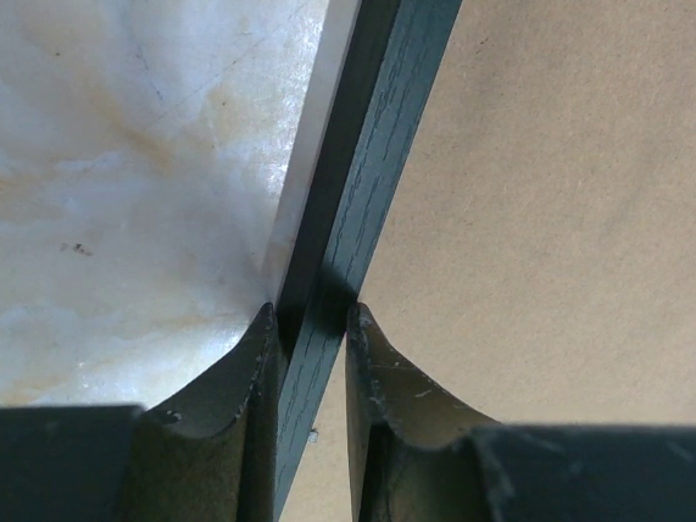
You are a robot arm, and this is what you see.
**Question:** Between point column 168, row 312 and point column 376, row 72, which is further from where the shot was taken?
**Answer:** Point column 168, row 312 is the farther one.

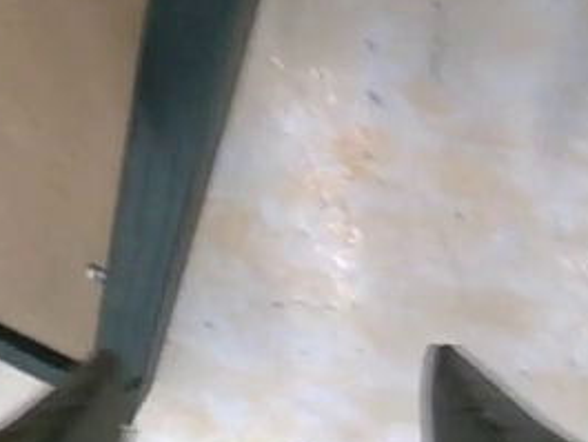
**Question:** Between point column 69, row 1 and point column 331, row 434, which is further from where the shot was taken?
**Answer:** Point column 331, row 434 is the farther one.

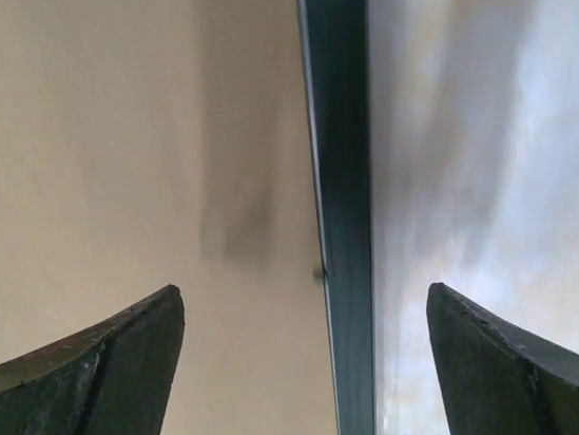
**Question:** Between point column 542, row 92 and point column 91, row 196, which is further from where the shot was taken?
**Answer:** Point column 91, row 196 is the farther one.

